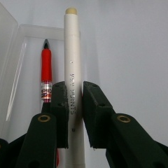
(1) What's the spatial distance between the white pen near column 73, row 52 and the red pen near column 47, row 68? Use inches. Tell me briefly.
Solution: roughly 2.8 inches
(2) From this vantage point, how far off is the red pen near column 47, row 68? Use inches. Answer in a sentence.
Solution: The red pen near column 47, row 68 sits about 6.3 inches away.
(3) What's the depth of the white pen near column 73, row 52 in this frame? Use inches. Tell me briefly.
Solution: Estimated at 3.9 inches.
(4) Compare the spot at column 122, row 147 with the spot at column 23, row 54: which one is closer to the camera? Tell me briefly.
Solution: The spot at column 122, row 147.
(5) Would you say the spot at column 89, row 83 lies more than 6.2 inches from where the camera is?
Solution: no
